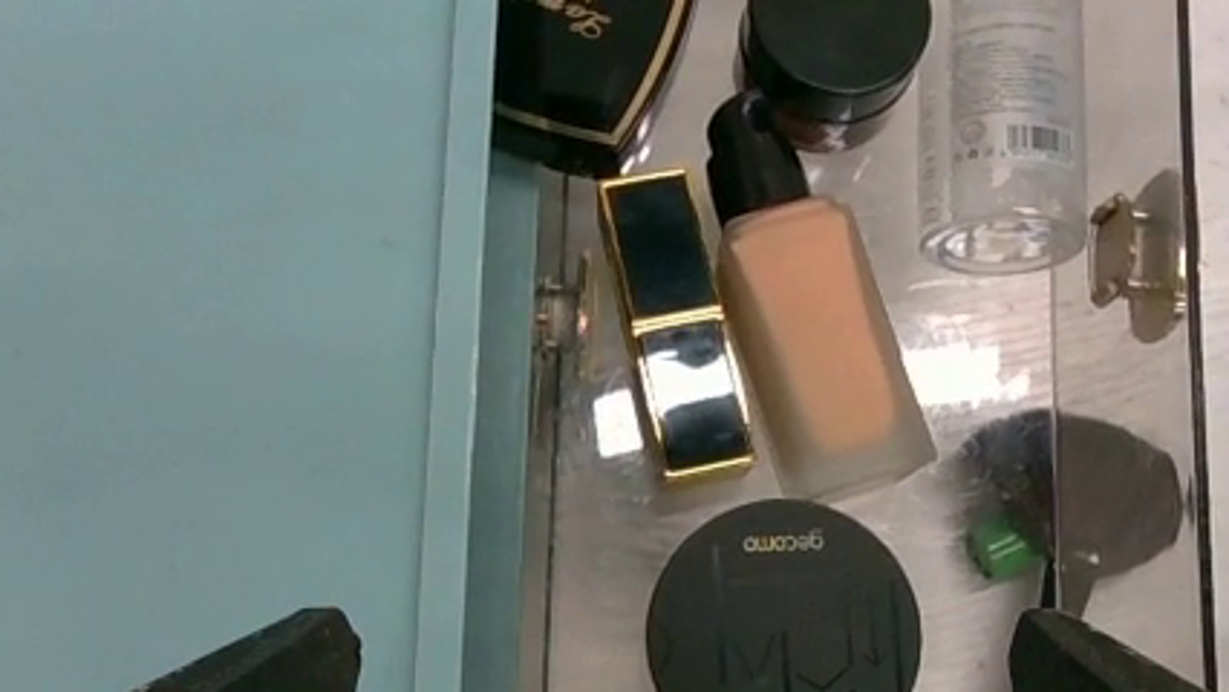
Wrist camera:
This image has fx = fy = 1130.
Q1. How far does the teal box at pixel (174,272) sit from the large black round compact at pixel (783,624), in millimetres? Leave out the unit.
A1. 141

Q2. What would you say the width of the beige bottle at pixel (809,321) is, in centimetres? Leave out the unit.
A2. 3.5

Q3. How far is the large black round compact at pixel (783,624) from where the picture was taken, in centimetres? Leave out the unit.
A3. 25.2

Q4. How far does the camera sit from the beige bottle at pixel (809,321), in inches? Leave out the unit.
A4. 10.3

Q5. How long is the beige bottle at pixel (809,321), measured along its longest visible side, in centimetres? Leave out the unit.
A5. 10.0

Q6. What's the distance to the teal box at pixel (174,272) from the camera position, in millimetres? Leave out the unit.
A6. 209

